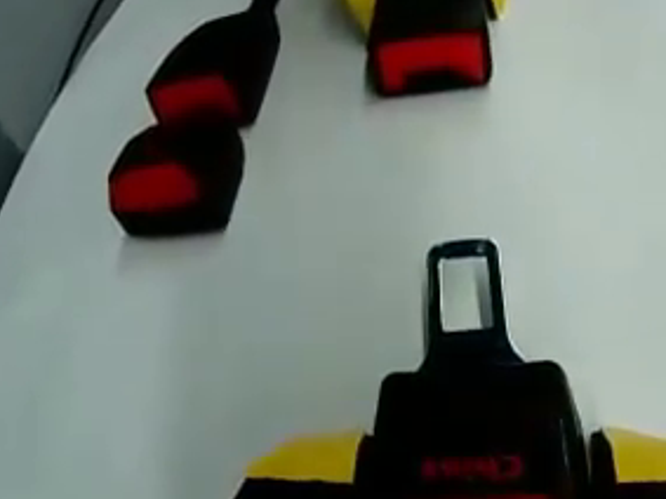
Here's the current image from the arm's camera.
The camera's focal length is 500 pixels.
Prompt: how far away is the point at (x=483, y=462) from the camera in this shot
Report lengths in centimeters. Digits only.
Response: 10

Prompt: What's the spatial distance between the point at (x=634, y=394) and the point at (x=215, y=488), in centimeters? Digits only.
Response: 13

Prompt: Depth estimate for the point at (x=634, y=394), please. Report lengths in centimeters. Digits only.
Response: 12

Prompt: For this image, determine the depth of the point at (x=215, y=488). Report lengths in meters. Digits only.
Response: 0.14

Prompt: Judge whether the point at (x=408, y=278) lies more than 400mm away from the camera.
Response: no

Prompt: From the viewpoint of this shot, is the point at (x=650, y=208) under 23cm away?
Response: yes

